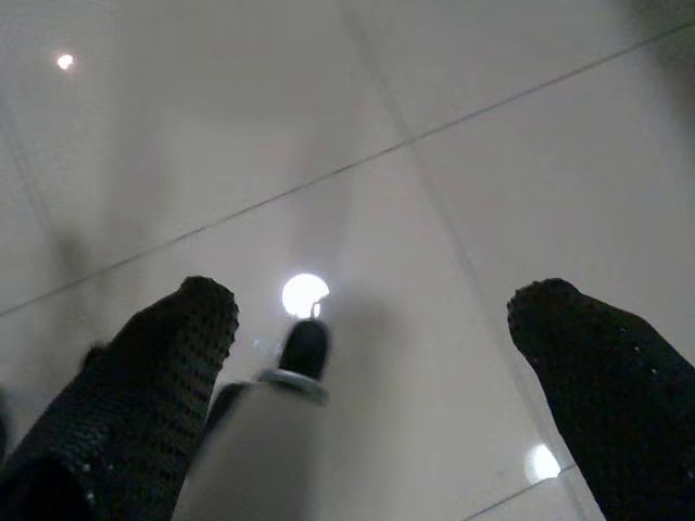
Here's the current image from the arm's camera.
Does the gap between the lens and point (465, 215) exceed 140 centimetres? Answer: Nope
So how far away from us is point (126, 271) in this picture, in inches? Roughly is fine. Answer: About 25 inches
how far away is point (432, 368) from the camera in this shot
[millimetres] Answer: About 657 millimetres
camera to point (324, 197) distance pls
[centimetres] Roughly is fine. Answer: About 66 centimetres
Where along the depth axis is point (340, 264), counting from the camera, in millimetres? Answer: About 653 millimetres
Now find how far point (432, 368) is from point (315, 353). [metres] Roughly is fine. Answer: About 0.20 metres
